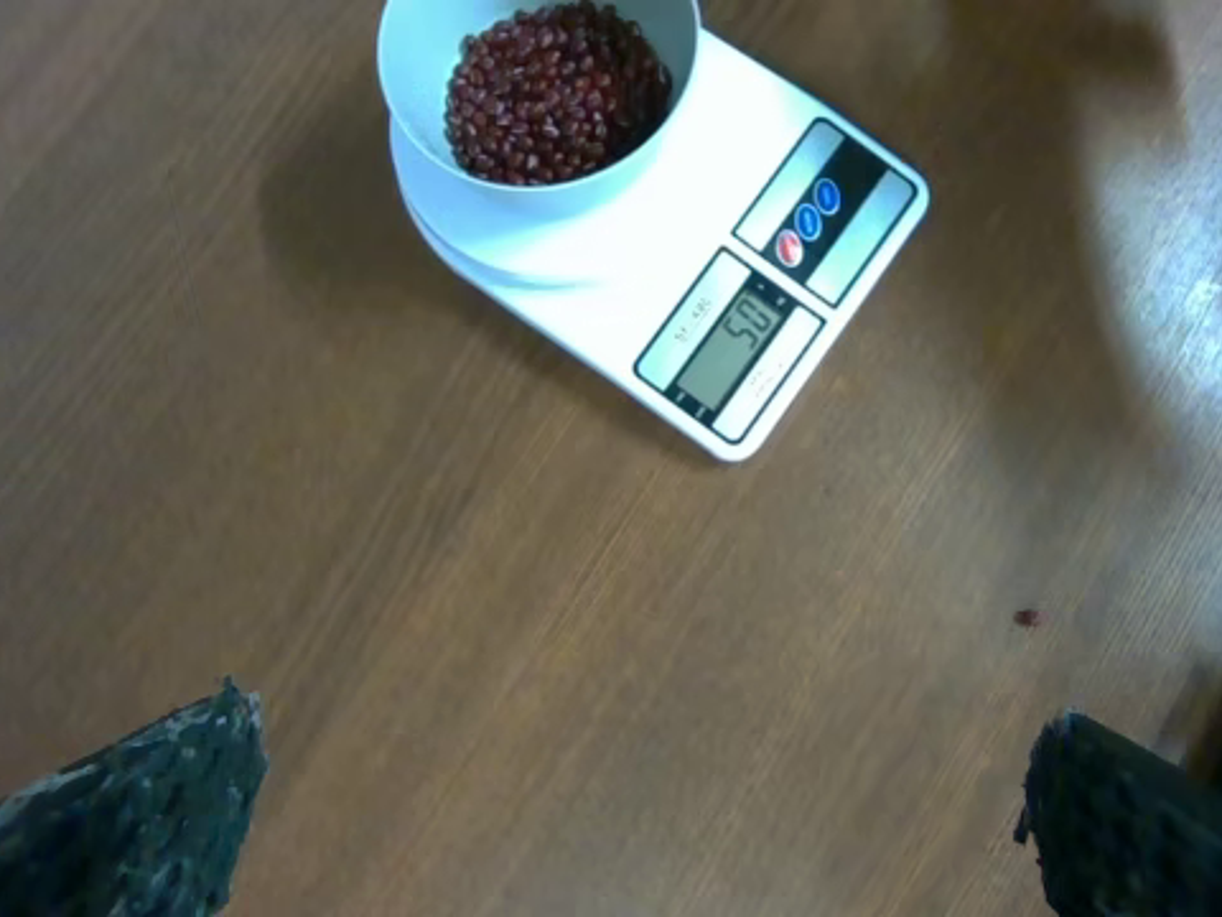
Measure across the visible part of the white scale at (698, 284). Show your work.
True size ≈ 15.1 cm
Edges: (544, 332), (739, 55)
Size in pixels = √((739 − 544)² + (332 − 55)²) = 339 px
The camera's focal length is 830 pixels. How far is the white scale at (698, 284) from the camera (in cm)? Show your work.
Distance = focal length × true size / size in pixels = 830 × 15.1 / 339 = 37.0 cm
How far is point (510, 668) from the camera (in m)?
0.35
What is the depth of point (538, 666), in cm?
35.1
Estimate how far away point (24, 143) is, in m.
0.40
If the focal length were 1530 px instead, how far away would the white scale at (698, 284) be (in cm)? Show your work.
Distance = focal length × true size / size in pixels = 1530 × 15.1 / 339 = 68.2 cm
